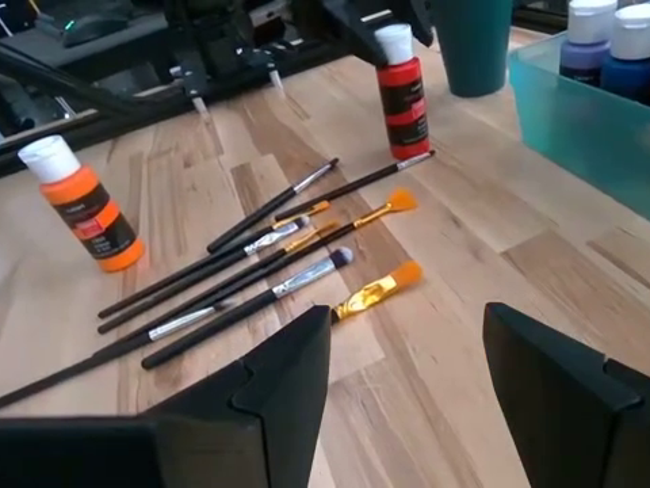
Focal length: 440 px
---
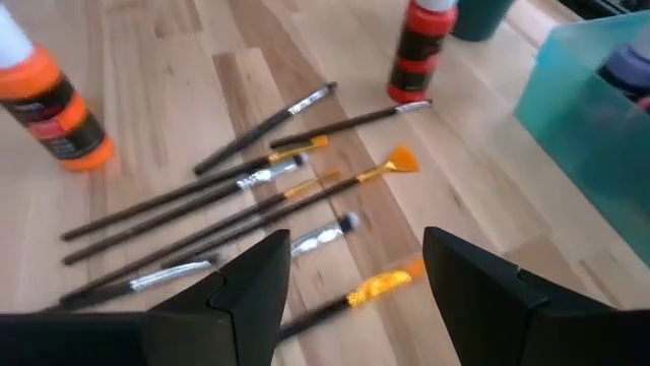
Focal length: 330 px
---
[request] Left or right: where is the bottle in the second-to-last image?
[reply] Left
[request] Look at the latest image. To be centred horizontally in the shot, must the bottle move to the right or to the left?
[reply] Right
